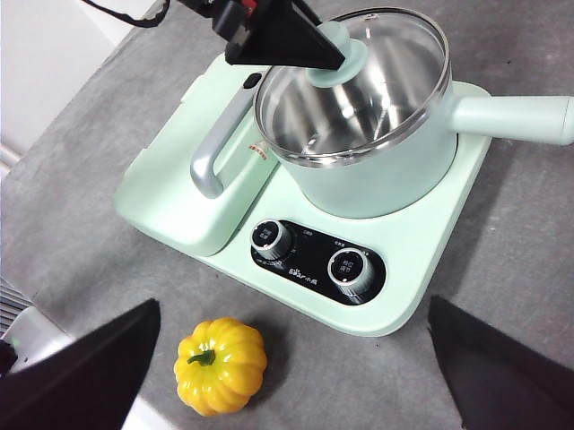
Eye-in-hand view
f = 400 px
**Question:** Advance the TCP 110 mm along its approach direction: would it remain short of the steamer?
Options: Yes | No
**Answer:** Yes

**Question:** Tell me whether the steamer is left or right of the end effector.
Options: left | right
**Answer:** right

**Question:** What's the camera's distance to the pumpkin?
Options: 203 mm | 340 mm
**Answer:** 340 mm

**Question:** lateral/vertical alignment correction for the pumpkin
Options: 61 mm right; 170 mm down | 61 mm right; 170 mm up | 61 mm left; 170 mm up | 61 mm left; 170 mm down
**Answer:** 61 mm left; 170 mm down

